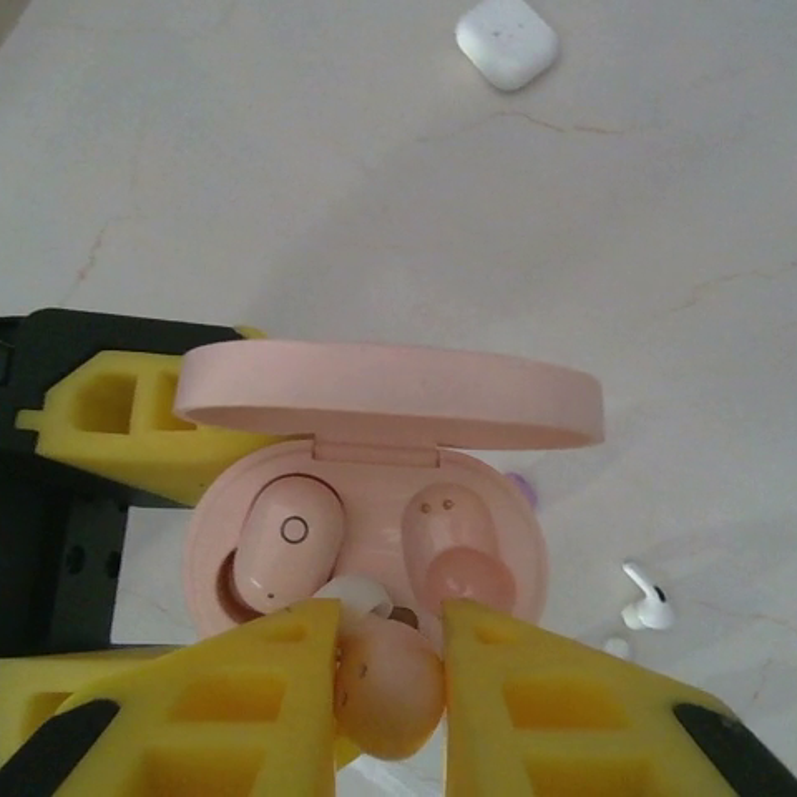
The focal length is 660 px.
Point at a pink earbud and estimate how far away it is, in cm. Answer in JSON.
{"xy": [396, 694], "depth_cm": 8.2}
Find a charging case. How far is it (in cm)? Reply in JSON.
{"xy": [374, 518], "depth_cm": 10.2}
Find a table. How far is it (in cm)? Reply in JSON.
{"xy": [719, 299], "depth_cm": 33.2}
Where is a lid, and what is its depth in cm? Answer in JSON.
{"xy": [387, 396], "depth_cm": 7.3}
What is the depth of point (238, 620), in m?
0.098
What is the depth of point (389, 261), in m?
0.386
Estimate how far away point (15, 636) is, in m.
0.129
